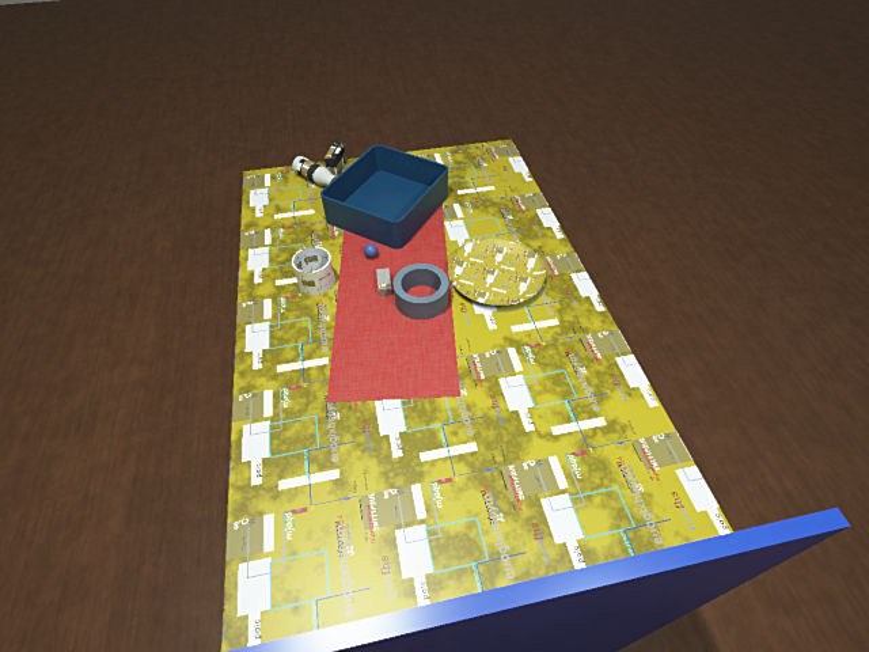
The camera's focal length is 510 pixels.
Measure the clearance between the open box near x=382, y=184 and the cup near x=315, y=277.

Approx. 12.0 cm.

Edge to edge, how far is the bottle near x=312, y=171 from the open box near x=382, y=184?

Approx. 4.1 cm.

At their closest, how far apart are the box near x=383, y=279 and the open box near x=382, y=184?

Approx. 7.9 cm.

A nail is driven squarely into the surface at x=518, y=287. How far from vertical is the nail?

Approx. 1°.

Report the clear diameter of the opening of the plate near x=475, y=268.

Approx. 19.4 cm.

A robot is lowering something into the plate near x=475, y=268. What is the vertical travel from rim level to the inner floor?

Approx. 1.6 cm.

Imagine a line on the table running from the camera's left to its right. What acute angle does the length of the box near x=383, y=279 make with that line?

Approx. 82°.

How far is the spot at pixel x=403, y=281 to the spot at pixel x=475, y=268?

Approx. 16.0 cm.

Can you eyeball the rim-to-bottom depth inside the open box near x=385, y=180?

Approx. 6.8 cm.

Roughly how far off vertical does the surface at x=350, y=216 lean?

Approx. 0°.

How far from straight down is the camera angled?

Approx. 39°.

